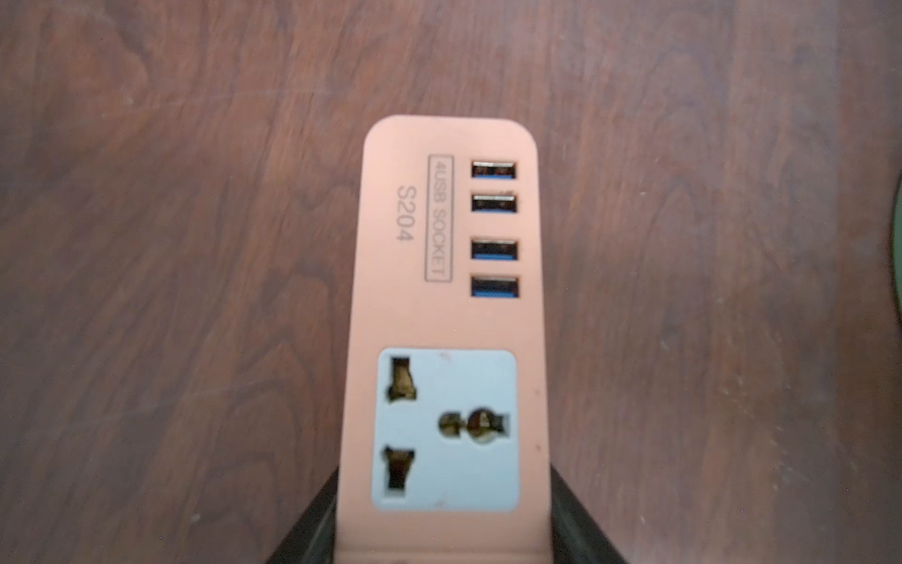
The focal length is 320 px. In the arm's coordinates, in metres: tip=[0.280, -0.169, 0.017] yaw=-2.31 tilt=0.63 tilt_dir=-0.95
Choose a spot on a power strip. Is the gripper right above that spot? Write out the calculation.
Power strip: at (447, 303)
Going straight down, the gripper lands at: (445, 466)
Error right in the picture ≈ -0.002 m
Error up in the picture ≈ 0.044 m
Picture right, in the arm's axes = (cos(yaw), sin(yaw)) = (cos(-2.31), sin(-2.31)) = (-0.674, -0.739)
Picture up, in the arm's axes = (-sin(yaw), cos(yaw)) = (0.739, -0.674)
Move = error right * picture right + error up * picture up = -0.002 * (-0.674, -0.739) + 0.044 * (0.739, -0.674) = (0.034, -0.028) m
New position = tip + move = (0.280, -0.169) + (0.034, -0.028) = (0.314, -0.197) m
Distance to move = sqrt(0.034^2 + (-0.028)^2) = 0.044 m
Lined up (within 0.02 m)? 0.044 >= 0.02, so no
